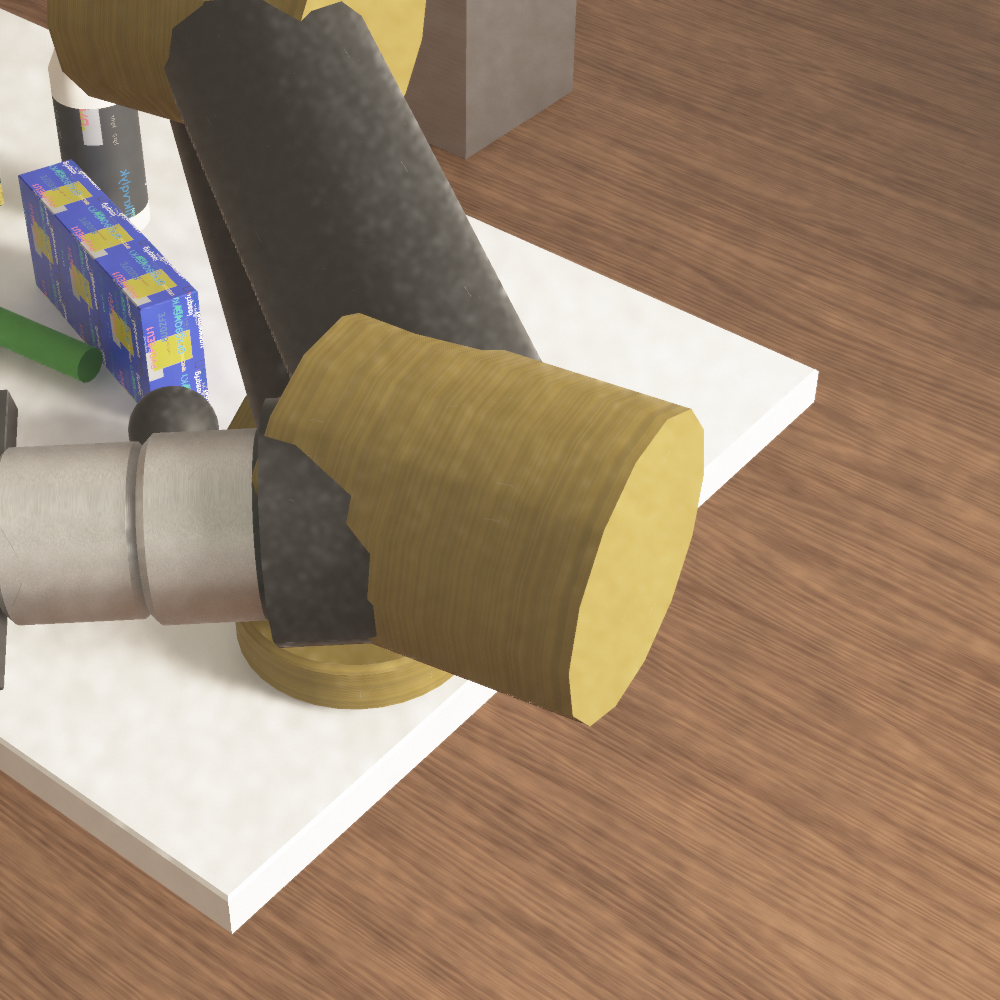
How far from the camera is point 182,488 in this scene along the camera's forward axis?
0.631m

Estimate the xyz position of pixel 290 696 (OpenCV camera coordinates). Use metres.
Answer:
(-0.117, 0.110, 1.099)

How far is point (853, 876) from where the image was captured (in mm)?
1968

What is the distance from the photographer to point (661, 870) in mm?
1970

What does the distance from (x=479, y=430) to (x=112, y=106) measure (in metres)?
0.854

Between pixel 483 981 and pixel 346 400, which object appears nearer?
pixel 346 400

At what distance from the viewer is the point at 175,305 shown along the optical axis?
1.240 metres

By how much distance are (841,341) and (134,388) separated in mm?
1538

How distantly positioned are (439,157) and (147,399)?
72.60 inches

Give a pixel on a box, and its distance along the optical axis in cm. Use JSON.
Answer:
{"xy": [112, 283], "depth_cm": 125.5}

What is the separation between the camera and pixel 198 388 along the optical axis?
4.233 ft

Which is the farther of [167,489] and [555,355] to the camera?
[555,355]

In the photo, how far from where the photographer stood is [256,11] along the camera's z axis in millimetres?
755

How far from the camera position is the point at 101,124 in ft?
4.558

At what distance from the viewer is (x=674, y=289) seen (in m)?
2.744

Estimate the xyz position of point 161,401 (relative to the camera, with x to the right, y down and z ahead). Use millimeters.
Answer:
(-209, -61, 1215)

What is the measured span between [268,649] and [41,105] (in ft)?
2.285

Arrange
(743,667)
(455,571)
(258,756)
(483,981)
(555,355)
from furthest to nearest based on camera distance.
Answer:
(743,667) → (483,981) → (555,355) → (258,756) → (455,571)
